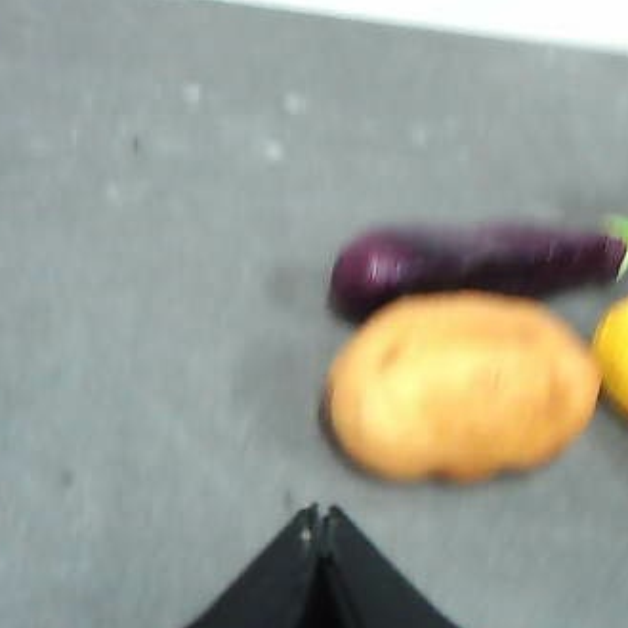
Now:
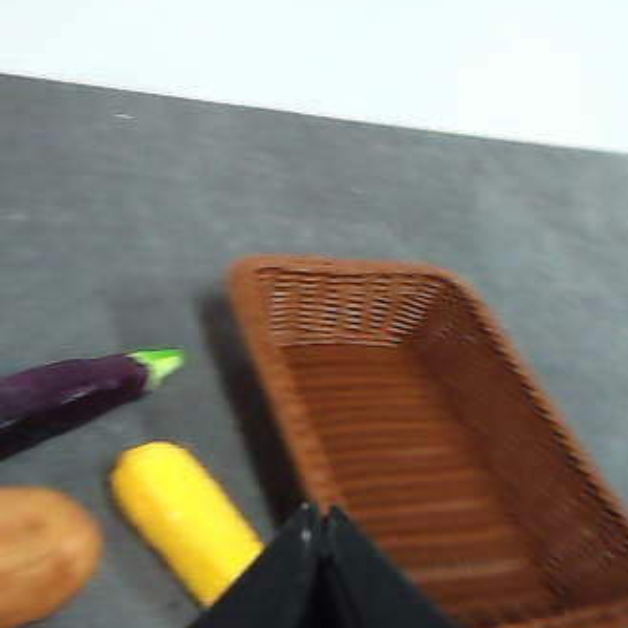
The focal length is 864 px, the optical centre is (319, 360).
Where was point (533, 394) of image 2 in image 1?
out of view
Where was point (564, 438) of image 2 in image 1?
out of view
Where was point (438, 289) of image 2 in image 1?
out of view
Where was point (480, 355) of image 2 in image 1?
out of view
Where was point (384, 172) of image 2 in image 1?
out of view
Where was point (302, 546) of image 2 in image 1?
on the gripper
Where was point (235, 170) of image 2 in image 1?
out of view
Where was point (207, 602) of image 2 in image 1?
out of view
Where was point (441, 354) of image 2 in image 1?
out of view
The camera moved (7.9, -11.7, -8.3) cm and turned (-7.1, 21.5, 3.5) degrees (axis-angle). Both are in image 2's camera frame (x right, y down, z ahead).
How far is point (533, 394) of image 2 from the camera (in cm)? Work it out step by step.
Match in image 1: out of view, so can't triangulate
Depth ≈ 56.4 cm
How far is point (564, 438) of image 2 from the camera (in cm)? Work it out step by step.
Match in image 1: out of view, so can't triangulate
Depth ≈ 54.1 cm
